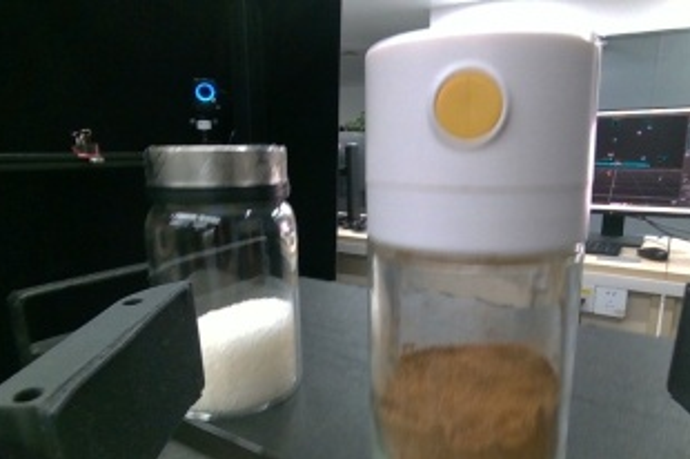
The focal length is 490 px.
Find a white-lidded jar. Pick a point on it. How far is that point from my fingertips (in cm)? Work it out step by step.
Where the fingertips would meet: pixel (429, 295), depth ≈ 11.2 cm
White-lidded jar: pixel (468, 402), depth ≈ 12.3 cm
Forward = object depth - fingertip depth = 12.3 - 11.2 = 1.1 cm
Right of the fingertips ≈ 1.1 cm
Down from the fingertips ≈ 2.8 cm
Straight-line distance = √(forward² + right² + down²) = √(1.1² + 1.1² + 2.8²) = 3.2 cm
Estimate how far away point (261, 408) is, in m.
0.21
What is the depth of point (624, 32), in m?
3.18
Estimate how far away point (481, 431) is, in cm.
12.4
